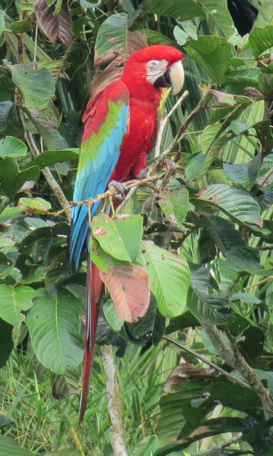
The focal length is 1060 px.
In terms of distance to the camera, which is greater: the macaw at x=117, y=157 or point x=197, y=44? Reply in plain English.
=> Between the macaw at x=117, y=157 and point x=197, y=44, the object deeper in the scene is the macaw at x=117, y=157.
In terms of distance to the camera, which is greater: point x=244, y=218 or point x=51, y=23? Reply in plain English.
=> Between point x=244, y=218 and point x=51, y=23, the object deeper in the scene is point x=51, y=23.
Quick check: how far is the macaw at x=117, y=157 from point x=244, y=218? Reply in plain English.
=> The vector from the macaw at x=117, y=157 to point x=244, y=218 has a length of 0.70 metres.
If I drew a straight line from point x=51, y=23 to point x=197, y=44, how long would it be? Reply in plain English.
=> Straight-line distance, point x=51, y=23 to point x=197, y=44: 0.40 metres.
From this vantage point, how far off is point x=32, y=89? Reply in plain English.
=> The depth at point x=32, y=89 is 1.96 metres.
